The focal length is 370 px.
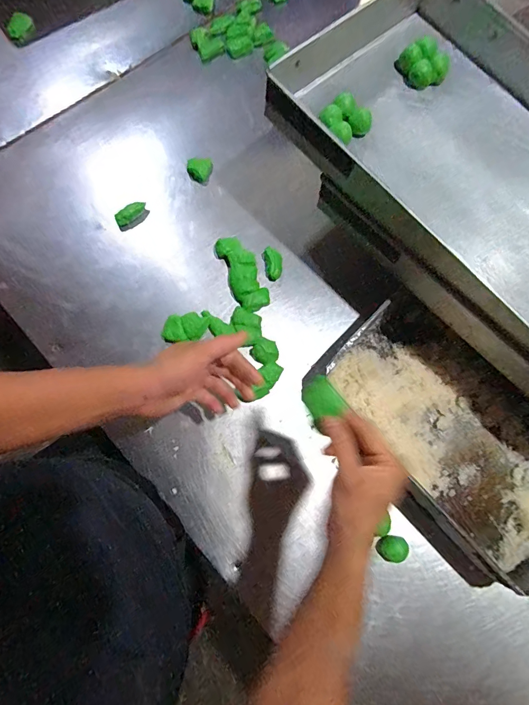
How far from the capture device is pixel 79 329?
0.59 metres

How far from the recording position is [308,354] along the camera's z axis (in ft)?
1.89

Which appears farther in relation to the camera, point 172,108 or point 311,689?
point 172,108

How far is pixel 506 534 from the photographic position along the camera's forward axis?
509 mm

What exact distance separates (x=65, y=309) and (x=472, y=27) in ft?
2.55

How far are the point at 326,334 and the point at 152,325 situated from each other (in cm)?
27.8

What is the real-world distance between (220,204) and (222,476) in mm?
442

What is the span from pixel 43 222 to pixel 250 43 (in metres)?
0.53

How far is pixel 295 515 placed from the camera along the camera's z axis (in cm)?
52.2

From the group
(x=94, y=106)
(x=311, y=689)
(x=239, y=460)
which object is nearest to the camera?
(x=311, y=689)

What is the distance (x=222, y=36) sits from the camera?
0.74 m

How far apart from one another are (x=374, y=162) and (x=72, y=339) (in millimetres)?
525

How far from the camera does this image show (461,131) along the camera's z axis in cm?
56.7

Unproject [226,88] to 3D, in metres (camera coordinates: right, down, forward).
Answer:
(-0.075, -0.520, 0.735)

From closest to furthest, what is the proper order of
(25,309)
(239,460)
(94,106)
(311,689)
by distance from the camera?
(311,689)
(239,460)
(25,309)
(94,106)

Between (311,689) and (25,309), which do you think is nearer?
(311,689)

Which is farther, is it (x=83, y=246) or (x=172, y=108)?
(x=172, y=108)

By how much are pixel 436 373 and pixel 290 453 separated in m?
0.25

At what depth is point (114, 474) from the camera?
432 millimetres

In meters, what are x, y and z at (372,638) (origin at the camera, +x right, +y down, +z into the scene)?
(0.137, 0.363, 0.477)

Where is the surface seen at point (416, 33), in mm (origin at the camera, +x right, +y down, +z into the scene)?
(240, -505, 590)

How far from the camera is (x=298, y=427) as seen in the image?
0.55 m

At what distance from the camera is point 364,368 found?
0.56 meters
